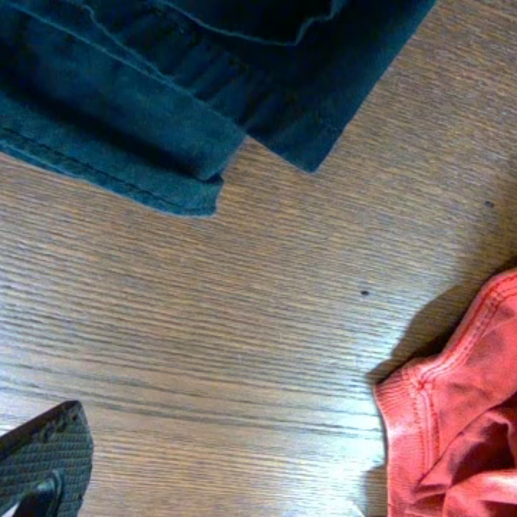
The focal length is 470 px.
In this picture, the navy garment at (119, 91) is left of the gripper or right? Left.
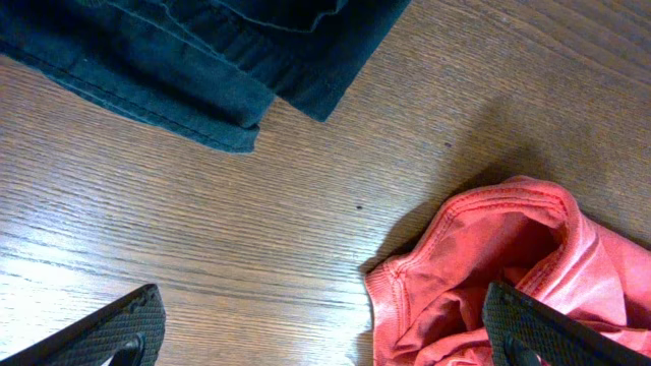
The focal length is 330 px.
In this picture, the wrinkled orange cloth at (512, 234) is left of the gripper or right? Right.
